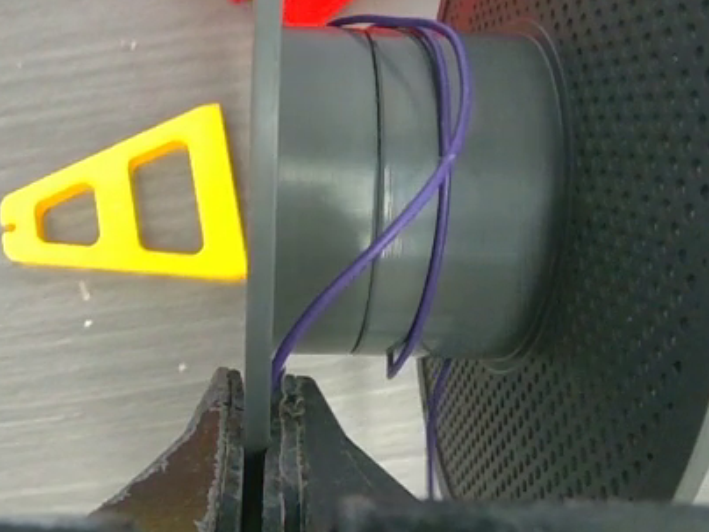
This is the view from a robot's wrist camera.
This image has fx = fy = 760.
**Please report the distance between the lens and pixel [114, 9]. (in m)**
Pixel [114, 9] is at a depth of 0.433 m.

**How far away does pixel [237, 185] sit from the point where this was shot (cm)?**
Pixel [237, 185] sits 41.0 cm from the camera.

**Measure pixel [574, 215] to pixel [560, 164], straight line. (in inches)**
In the real scene, pixel [574, 215] and pixel [560, 164] are separated by 0.5 in, point to point.

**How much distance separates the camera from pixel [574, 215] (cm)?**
The range from the camera to pixel [574, 215] is 16.7 cm.

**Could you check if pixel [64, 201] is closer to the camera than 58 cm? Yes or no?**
Yes

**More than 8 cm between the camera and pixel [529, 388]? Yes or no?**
Yes

